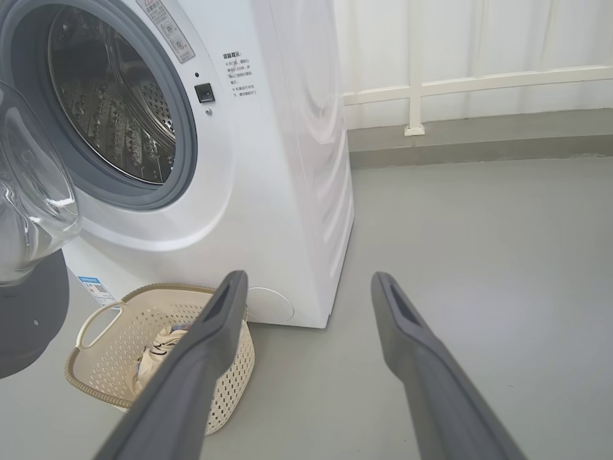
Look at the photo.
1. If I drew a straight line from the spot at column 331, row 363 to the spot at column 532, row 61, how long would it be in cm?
118.3 cm
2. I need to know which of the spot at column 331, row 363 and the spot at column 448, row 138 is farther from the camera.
The spot at column 448, row 138
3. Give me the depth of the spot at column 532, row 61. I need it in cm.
107.2 cm
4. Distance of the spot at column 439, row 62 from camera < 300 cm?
Yep
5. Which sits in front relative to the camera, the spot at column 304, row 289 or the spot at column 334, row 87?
The spot at column 304, row 289
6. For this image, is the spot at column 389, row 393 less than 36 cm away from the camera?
Nope
